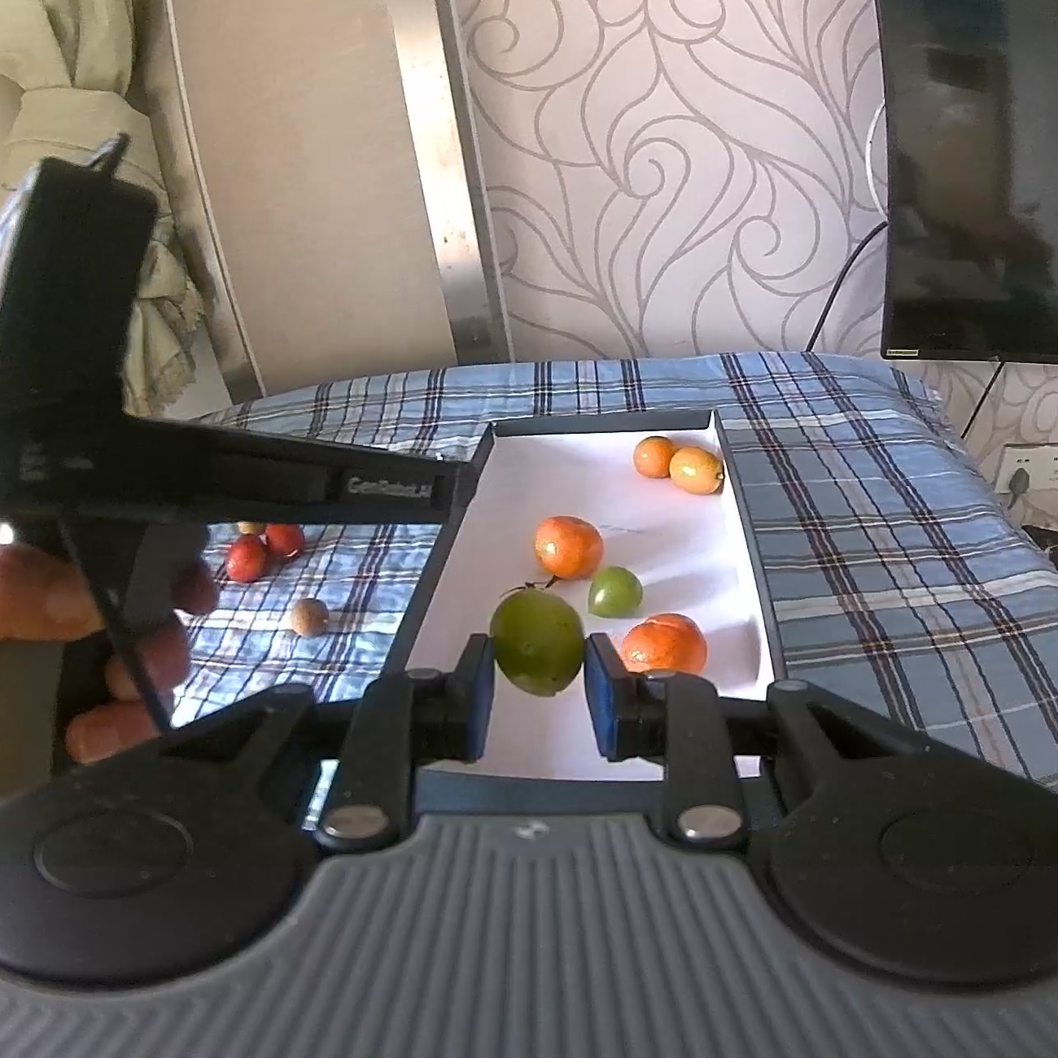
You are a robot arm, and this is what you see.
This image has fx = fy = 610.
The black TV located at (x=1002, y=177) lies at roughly 45 centimetres from the camera.
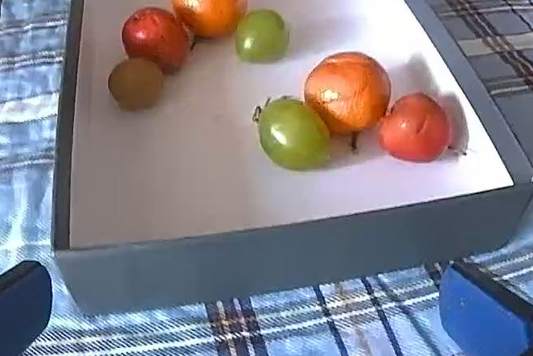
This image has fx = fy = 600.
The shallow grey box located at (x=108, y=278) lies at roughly 19 centimetres from the camera.
